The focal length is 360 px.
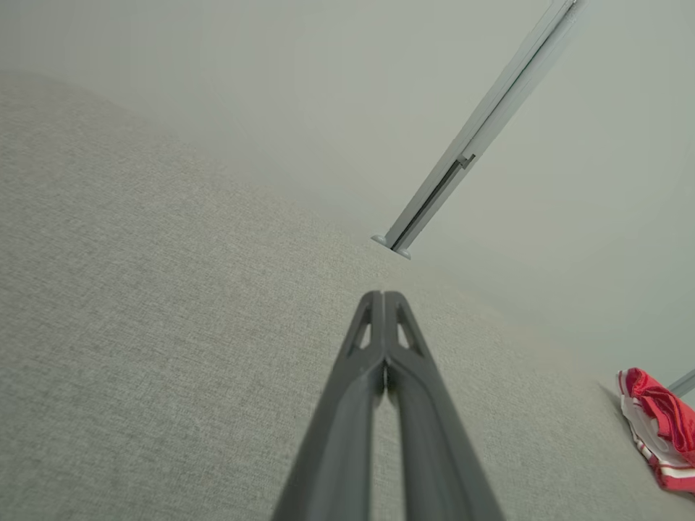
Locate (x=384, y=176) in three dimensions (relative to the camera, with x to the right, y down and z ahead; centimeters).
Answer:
(8.0, -18.0, 76.9)

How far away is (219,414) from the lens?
192 millimetres

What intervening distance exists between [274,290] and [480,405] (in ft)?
0.67

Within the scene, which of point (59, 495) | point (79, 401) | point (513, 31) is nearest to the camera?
point (59, 495)

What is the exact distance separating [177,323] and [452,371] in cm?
22.8

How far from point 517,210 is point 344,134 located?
414 mm

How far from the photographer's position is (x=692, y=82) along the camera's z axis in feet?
1.96

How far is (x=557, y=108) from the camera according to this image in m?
0.66

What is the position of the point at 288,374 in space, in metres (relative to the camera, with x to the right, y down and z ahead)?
(-0.037, 0.073, 0.230)

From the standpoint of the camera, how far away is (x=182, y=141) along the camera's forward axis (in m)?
0.43

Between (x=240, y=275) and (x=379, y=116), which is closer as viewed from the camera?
(x=240, y=275)

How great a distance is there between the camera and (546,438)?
0.31 m

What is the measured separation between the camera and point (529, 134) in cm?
69.2

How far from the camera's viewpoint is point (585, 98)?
25.41 inches

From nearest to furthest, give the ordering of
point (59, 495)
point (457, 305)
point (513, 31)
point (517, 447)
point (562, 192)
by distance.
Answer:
point (59, 495) → point (517, 447) → point (457, 305) → point (513, 31) → point (562, 192)

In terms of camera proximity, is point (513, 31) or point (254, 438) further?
point (513, 31)

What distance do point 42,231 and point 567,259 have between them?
924 mm

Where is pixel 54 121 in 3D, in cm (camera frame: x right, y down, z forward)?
(-25.3, -12.1, 33.2)

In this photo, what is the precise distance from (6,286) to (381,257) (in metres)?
0.33

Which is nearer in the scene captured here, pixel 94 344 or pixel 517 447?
pixel 94 344

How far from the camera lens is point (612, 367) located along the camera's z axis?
0.95 meters

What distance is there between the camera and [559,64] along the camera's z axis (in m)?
0.63

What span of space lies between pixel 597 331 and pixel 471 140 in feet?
2.15
